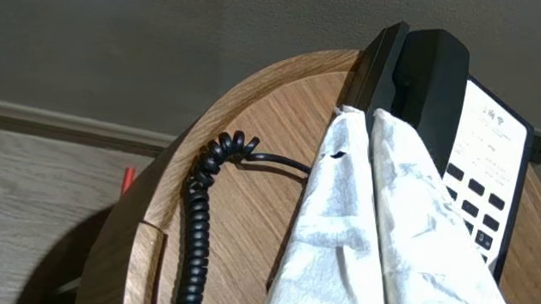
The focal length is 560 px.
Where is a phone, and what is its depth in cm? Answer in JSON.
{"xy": [411, 82], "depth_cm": 37.4}
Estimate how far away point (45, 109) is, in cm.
79.4
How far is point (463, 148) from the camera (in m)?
0.406
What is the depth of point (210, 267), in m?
0.337
